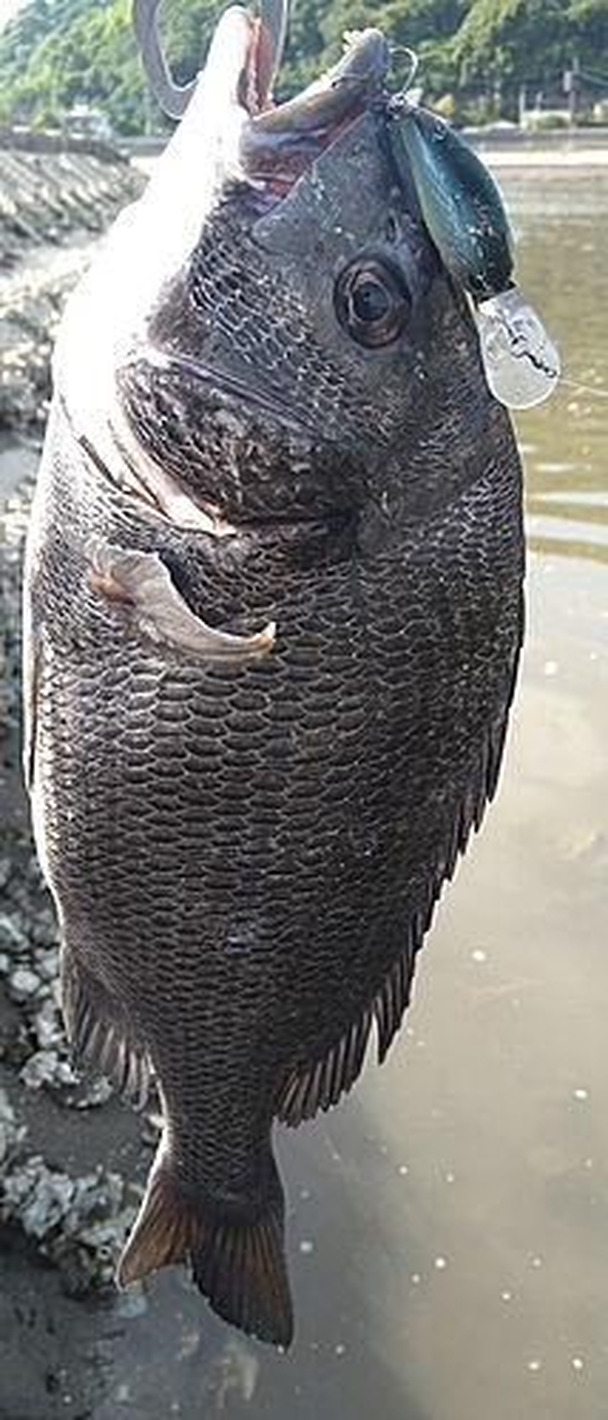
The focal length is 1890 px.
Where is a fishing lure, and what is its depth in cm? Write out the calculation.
Pixel: (478, 254)
Endpoints: (410, 52), (538, 401)
Span in the image = sqrt((538 - 410)^2 + (401 - 52)^2) = 372 px
Real span ≈ 7.5 cm
Distance from the camera = focal length * real span / span in the image = 1890 * 7.5 / 372 = 38.1 cm
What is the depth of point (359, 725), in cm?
41.2
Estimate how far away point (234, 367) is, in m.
0.397
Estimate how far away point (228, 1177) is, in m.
0.483
